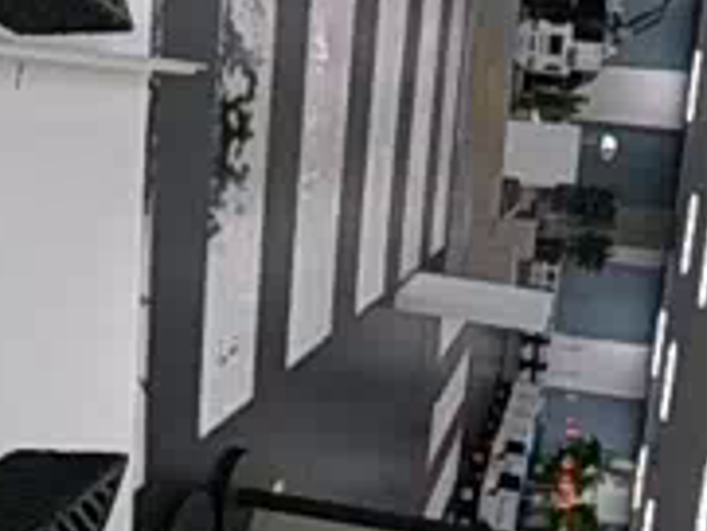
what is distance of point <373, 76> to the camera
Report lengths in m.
3.99
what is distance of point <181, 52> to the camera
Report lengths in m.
2.21
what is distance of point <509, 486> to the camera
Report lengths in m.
9.87
